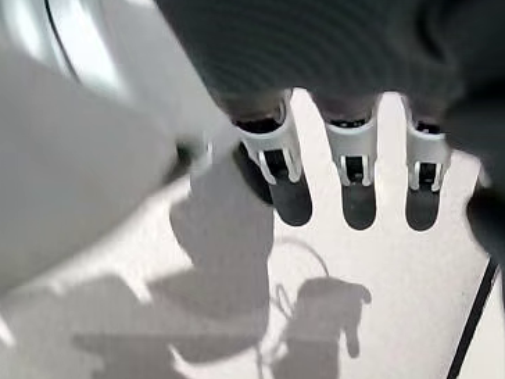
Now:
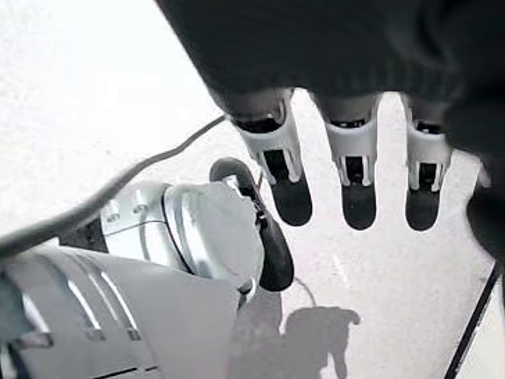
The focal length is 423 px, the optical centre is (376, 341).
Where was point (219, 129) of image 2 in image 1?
hidden
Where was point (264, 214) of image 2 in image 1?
hidden
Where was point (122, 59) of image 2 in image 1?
out of view
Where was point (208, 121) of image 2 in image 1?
hidden
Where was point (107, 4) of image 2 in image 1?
out of view
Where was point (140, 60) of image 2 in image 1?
out of view
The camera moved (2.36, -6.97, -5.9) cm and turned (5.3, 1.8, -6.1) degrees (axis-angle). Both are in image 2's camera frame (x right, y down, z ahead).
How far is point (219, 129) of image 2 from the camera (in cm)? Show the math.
In image 1: hidden, so can't triangulate
Depth ≈ 59.2 cm
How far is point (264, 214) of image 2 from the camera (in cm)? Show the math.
In image 1: hidden, so can't triangulate
Depth ≈ 60.2 cm
